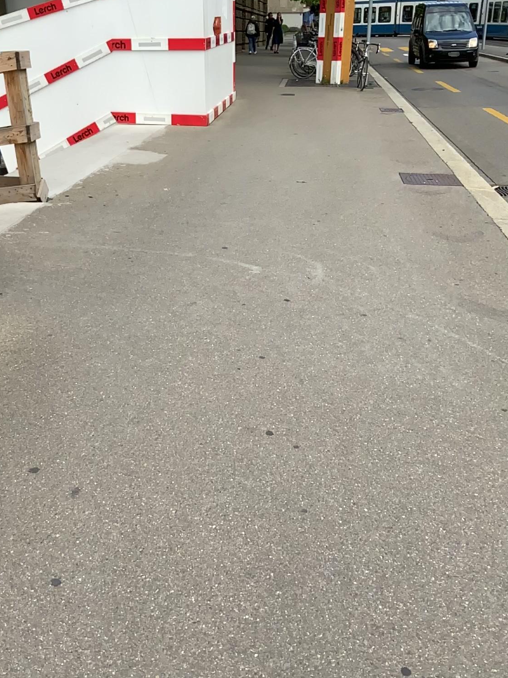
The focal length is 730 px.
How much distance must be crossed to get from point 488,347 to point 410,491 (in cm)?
128

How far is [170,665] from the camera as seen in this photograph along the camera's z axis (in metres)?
1.67

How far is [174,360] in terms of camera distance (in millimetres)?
3132

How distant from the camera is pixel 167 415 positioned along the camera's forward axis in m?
2.71

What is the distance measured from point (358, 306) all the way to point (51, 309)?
5.17 ft

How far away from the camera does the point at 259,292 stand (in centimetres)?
394

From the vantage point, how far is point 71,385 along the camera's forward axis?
9.52 feet

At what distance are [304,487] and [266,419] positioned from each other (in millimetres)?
432

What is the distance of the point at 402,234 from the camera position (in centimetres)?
500

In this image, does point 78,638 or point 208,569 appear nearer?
point 78,638

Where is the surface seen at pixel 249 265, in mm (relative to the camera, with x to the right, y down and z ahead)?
(-28, -443, 4358)

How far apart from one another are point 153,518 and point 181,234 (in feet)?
9.91

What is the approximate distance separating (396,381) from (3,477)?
1.59 meters

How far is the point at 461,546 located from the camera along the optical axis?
2098 millimetres

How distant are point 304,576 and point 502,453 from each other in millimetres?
973

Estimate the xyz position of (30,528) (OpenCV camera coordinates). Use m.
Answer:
(-0.65, 0.55, 2.09)

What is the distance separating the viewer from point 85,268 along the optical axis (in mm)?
4248

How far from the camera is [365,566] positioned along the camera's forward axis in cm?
200

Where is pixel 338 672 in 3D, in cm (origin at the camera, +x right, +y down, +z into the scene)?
(19, 76, 167)
